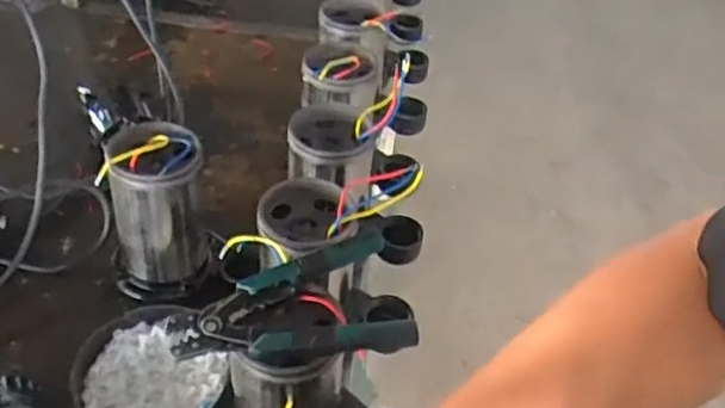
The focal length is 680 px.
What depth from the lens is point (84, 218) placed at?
0.829 meters

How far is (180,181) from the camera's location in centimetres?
65.2

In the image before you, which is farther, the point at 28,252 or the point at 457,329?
the point at 457,329

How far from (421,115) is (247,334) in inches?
21.70

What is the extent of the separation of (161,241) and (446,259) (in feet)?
4.649

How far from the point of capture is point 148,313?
695mm

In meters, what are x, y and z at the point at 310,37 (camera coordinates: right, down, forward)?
(-0.089, -0.287, 1.180)

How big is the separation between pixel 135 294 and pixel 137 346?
0.075 meters

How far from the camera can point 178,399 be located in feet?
2.110

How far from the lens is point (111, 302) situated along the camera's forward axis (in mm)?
756

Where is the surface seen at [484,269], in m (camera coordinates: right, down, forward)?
(0.381, 0.203, 2.134)

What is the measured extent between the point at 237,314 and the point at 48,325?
0.312 m

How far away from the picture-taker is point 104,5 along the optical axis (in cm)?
118.4

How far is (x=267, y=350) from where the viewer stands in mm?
495

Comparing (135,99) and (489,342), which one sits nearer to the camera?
(135,99)

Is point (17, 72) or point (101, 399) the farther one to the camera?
point (17, 72)

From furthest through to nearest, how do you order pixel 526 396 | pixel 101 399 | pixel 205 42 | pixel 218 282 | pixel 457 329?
pixel 457 329
pixel 205 42
pixel 218 282
pixel 101 399
pixel 526 396

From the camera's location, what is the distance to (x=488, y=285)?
2126mm

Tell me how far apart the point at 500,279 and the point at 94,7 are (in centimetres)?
143.1

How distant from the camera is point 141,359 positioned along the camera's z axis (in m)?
0.670

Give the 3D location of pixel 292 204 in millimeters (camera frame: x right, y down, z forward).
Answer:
(-66, 1, 643)

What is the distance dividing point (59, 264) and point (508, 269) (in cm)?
160.5

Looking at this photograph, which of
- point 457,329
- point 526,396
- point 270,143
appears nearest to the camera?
point 526,396
